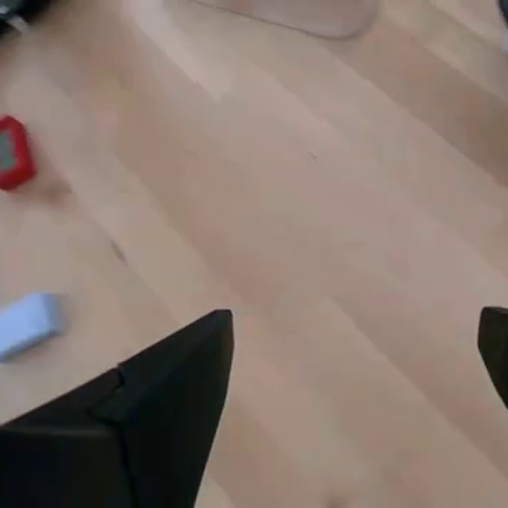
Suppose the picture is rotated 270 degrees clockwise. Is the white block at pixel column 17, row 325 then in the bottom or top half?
bottom

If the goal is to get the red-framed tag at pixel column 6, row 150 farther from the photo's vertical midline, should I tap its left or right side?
right

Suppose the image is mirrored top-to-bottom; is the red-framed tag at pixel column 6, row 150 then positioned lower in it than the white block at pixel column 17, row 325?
yes

